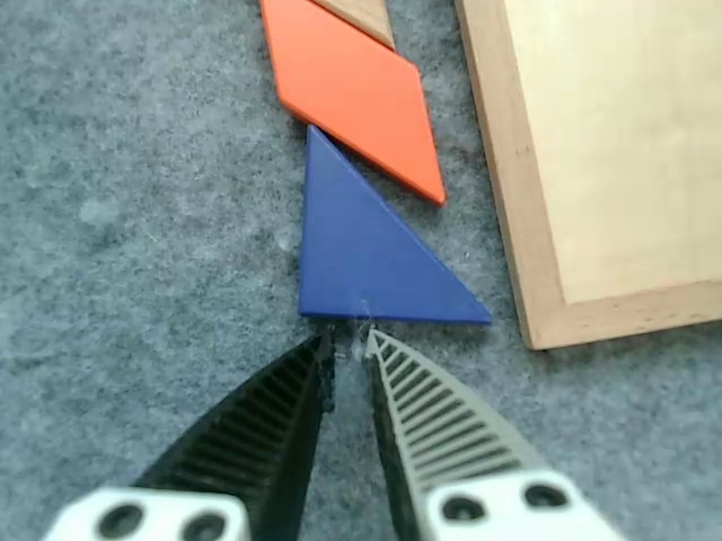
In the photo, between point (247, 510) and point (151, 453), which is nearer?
point (247, 510)

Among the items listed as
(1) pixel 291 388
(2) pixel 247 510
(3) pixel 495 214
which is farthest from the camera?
(3) pixel 495 214

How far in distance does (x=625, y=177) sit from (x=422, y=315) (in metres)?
0.061

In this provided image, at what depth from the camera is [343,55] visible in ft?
0.414

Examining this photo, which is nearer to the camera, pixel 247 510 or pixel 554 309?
pixel 247 510

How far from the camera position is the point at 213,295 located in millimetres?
134

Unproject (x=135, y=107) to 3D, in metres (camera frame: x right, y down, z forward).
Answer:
(-0.061, -0.044, 0.138)

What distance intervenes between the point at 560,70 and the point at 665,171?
0.119ft

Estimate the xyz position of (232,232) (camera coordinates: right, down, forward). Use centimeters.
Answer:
(-3.4, -1.0, 13.5)

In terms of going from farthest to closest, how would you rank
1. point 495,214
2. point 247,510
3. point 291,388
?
point 495,214 → point 291,388 → point 247,510

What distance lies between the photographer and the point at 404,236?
12.3 cm

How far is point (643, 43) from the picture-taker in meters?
0.128

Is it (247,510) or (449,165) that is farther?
(449,165)

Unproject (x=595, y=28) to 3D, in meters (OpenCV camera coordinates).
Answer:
(0.059, -0.061, 0.129)

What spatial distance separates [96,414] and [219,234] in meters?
0.057

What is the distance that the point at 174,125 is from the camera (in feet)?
0.449

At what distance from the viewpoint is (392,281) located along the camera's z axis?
0.123 m

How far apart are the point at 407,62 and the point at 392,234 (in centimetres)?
4.3

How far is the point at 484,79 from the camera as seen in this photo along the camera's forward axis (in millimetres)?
124

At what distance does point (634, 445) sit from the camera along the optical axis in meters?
0.126

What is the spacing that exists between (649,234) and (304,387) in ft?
0.300

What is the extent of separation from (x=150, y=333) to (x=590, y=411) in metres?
0.114

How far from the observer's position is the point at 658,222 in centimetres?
12.6
